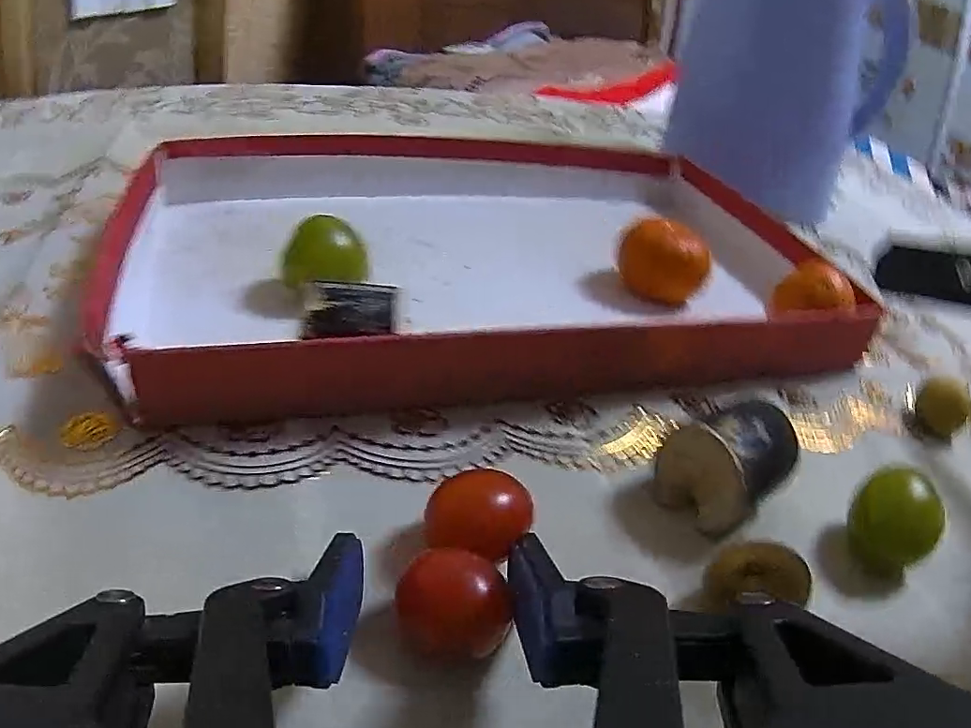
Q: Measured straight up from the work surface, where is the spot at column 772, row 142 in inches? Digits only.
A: 2.1
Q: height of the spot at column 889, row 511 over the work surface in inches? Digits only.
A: 0.9
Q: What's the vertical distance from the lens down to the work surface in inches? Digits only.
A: 5.5
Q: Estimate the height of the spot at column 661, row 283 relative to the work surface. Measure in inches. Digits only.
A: 0.6
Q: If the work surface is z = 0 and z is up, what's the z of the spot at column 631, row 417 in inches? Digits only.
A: 0.0
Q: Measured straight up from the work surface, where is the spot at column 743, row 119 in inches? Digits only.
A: 2.5
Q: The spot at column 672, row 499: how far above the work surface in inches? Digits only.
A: 0.0
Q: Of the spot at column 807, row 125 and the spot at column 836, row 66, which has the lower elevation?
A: spot at column 807, row 125
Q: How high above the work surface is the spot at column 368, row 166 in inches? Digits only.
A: 0.8
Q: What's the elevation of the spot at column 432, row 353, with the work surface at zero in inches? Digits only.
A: 1.0
